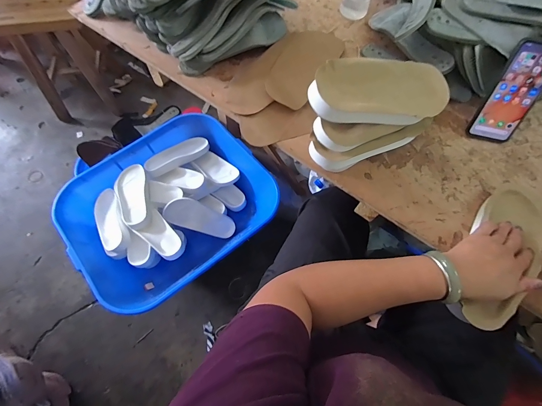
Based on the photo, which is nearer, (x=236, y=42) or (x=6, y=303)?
(x=236, y=42)

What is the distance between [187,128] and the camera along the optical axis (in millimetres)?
1022

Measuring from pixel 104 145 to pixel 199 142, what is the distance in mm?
372

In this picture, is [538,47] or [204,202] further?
[204,202]

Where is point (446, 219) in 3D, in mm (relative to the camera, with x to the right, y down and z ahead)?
(296, 27, 470)

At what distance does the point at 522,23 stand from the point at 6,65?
2256 mm

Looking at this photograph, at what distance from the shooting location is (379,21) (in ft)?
1.955

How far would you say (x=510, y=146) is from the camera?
1.756ft

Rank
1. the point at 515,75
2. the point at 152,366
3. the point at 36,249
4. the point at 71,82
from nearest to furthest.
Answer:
the point at 515,75 → the point at 152,366 → the point at 36,249 → the point at 71,82

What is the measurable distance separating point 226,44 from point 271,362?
0.554m

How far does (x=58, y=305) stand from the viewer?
107.1 centimetres

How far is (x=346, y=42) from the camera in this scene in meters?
0.622

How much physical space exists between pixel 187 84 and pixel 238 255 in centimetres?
72.0

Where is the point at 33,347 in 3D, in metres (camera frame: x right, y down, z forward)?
(-0.851, 0.517, 1.002)

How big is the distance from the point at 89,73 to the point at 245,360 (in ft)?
4.691

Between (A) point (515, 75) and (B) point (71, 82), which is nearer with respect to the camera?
(A) point (515, 75)

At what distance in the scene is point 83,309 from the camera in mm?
1083

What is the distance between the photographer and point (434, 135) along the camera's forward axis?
0.540m

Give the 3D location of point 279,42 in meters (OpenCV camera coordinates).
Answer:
(0.018, -0.357, 0.619)

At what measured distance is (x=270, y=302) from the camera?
1.119ft

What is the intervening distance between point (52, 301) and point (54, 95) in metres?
0.896

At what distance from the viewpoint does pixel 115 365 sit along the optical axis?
3.250 feet

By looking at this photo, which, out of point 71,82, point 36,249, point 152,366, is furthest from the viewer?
point 71,82
